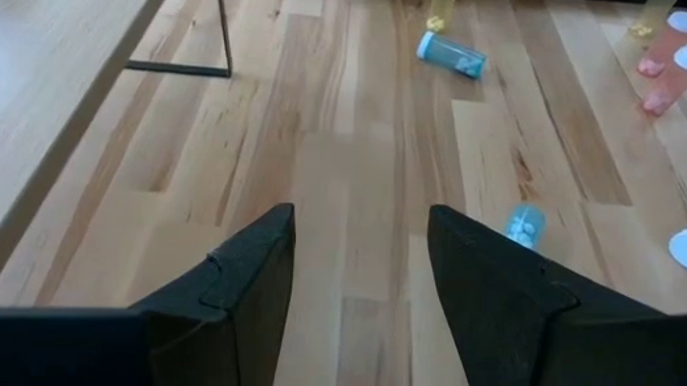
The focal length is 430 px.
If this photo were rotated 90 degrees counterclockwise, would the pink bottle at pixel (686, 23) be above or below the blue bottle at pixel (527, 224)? Above.
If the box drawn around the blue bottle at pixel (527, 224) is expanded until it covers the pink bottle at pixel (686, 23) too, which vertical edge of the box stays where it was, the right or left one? Left.
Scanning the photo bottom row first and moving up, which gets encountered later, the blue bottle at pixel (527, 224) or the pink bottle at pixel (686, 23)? The pink bottle.
